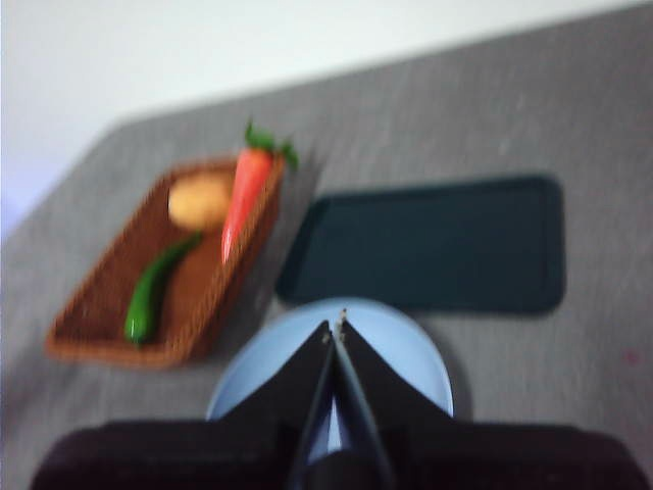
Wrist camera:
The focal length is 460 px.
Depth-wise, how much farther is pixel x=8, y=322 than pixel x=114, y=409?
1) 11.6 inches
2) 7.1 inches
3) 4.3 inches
2)
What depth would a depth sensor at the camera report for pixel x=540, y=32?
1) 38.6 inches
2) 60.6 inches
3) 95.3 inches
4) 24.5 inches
4)
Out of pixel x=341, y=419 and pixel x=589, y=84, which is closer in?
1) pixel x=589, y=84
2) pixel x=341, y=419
2)
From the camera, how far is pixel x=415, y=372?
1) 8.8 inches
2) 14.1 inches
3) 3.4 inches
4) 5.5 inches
2)
